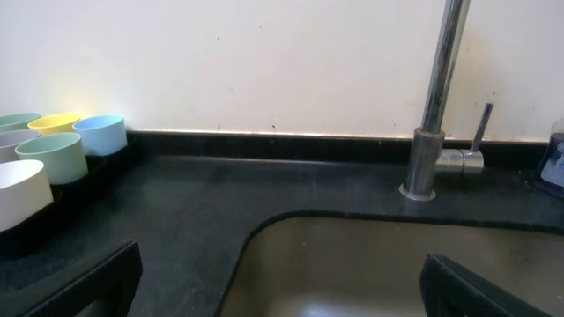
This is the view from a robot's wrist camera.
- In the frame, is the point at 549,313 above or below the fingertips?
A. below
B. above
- A. below
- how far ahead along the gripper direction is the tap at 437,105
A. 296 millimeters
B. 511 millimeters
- A. 296 millimeters
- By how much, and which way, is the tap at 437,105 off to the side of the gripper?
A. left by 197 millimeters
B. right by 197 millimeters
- B. right by 197 millimeters
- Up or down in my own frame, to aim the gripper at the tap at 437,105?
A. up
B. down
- B. down
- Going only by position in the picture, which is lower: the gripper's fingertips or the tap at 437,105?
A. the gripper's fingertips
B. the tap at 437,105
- A. the gripper's fingertips
